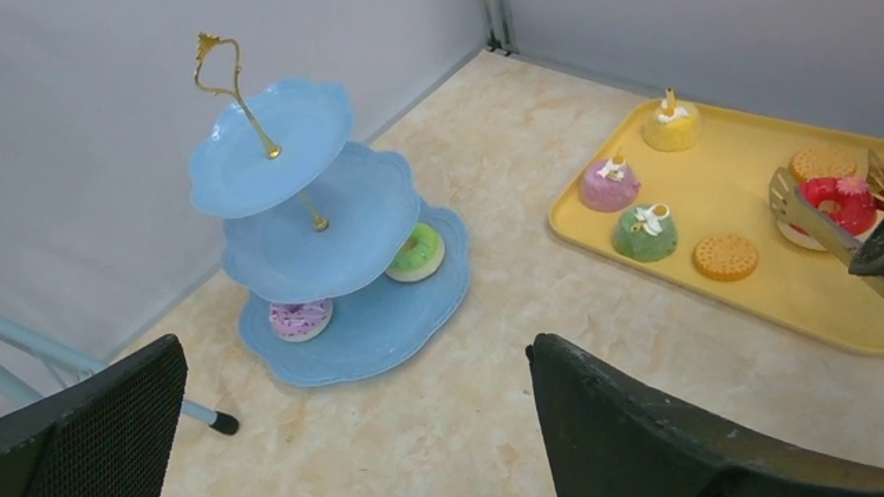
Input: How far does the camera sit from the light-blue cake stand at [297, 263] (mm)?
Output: Maybe 558 millimeters.
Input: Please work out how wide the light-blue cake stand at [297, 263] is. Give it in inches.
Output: 11.0 inches or so.
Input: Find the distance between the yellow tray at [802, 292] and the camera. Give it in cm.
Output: About 48.6 centimeters from the camera.
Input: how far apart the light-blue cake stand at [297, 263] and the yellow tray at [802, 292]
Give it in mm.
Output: I get 428 millimeters.
